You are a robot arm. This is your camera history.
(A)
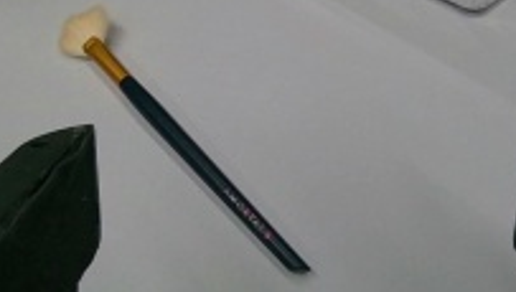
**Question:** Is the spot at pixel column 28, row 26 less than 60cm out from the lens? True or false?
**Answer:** True.

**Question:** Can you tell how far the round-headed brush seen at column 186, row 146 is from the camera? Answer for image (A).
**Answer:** Somewhere near 19.9cm.

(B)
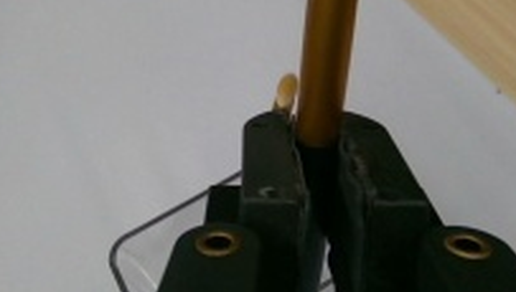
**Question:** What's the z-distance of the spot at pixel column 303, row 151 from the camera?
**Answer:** I'd estimate 9.7cm.

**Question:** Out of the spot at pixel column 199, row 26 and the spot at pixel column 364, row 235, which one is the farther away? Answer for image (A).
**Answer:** It's the spot at pixel column 199, row 26.

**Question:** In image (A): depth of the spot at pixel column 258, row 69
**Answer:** It's 22.9cm away.

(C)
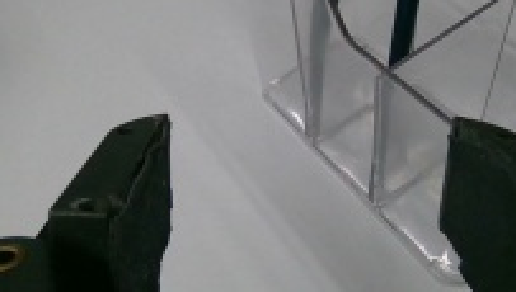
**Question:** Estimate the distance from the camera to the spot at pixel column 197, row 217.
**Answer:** Estimated at 23.6cm.

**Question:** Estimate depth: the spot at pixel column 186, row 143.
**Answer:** That's 26.1cm.

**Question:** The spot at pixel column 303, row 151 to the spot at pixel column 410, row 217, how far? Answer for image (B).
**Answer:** Around 2.7cm, point to point.

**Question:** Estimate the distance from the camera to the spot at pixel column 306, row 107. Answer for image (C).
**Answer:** About 22.4cm from the camera.

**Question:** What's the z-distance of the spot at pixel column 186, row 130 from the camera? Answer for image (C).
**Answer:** It's roughly 26.5cm from the lens.

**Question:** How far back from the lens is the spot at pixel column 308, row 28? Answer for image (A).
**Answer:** Roughly 24.4cm.

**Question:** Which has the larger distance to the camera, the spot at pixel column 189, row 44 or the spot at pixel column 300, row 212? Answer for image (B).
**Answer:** The spot at pixel column 189, row 44 is farther.

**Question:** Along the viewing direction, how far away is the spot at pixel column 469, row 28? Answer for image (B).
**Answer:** Close to 35.8cm.

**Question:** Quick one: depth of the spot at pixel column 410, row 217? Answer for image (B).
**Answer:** That's 7.4cm.

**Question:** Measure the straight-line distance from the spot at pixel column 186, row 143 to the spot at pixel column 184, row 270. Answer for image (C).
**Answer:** Roughly 6.3cm in a straight line.

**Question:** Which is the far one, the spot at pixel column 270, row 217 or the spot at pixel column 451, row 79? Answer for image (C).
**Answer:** The spot at pixel column 270, row 217 is more distant.

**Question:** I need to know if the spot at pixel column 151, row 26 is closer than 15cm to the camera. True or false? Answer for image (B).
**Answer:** False.

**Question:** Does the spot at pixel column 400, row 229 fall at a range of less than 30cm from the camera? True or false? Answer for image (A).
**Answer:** True.

